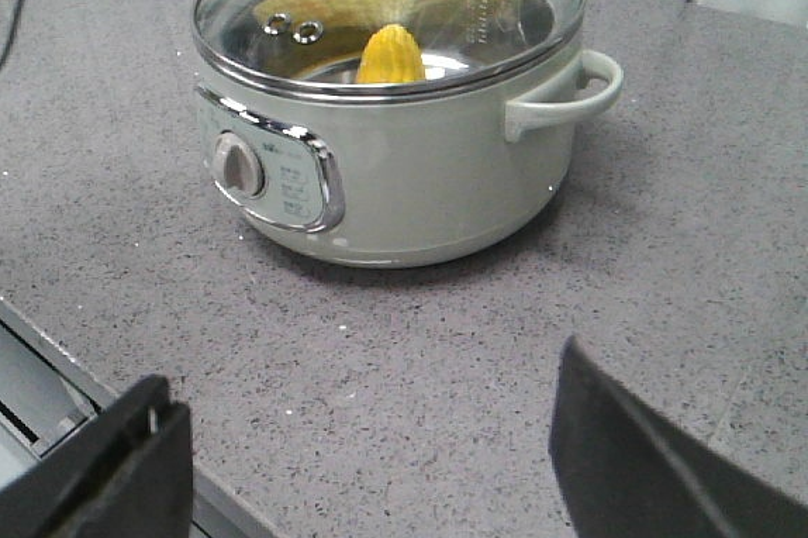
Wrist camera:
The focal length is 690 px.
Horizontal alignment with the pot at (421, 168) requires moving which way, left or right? right
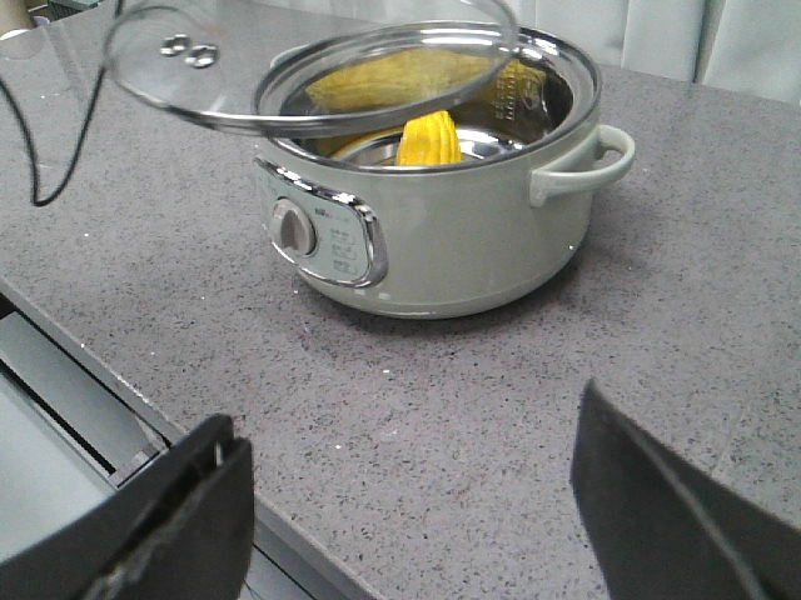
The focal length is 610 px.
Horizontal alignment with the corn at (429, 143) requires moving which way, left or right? right
